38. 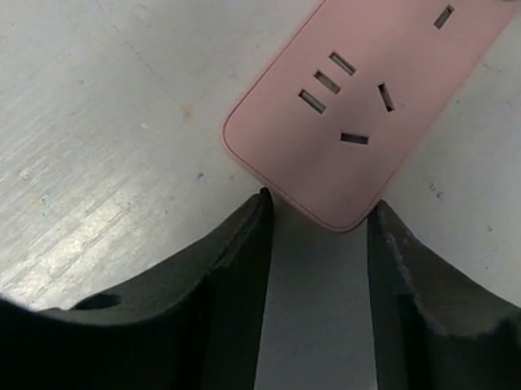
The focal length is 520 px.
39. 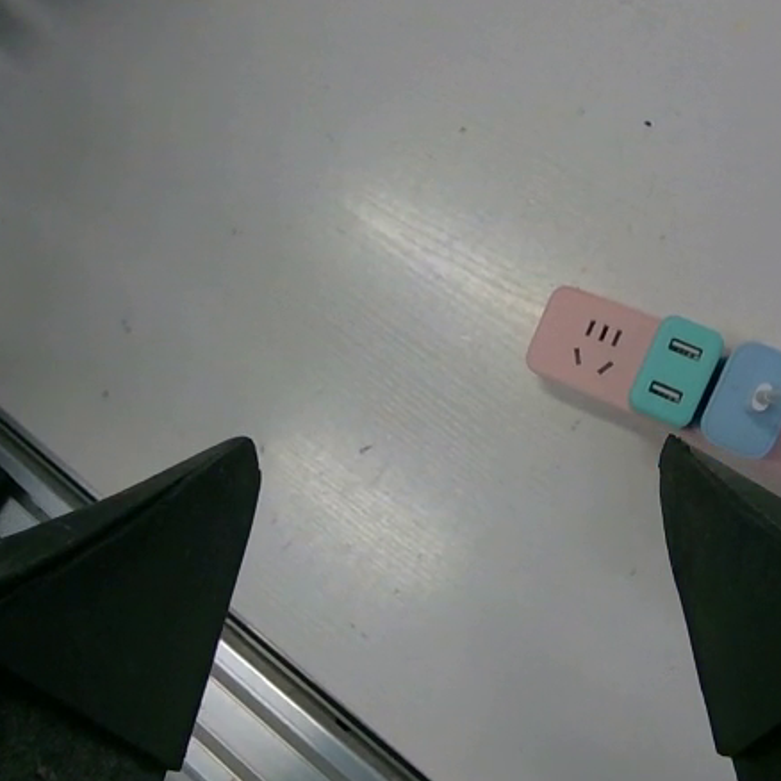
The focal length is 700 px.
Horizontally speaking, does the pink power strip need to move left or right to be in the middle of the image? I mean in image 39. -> Left
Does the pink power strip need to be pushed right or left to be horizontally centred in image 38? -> Left
